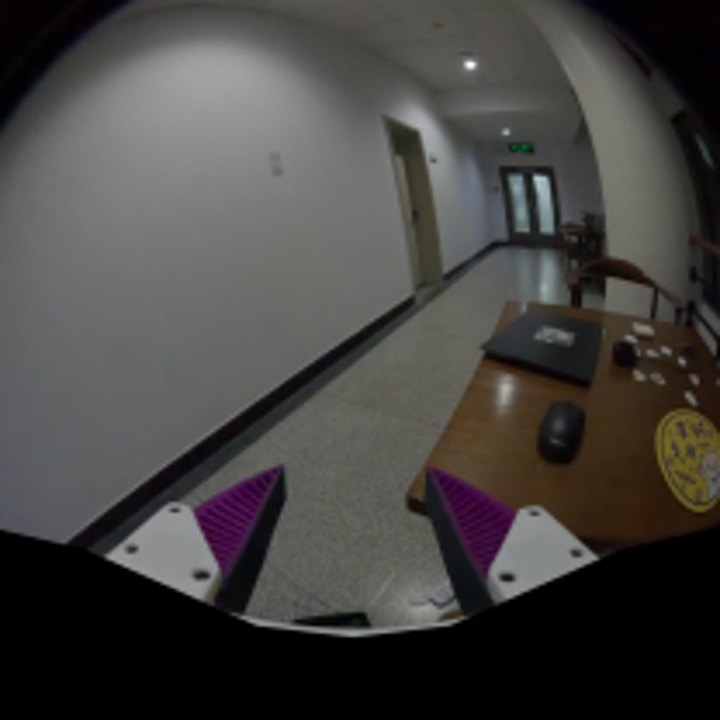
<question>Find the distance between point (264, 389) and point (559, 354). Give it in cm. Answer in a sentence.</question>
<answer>They're about 167 cm apart.</answer>
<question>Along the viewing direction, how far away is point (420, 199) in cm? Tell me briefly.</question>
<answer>336 cm, roughly.</answer>
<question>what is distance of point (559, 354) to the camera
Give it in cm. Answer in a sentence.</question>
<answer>The depth is 48 cm.</answer>
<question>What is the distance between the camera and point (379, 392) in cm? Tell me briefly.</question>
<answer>About 191 cm from the camera.</answer>
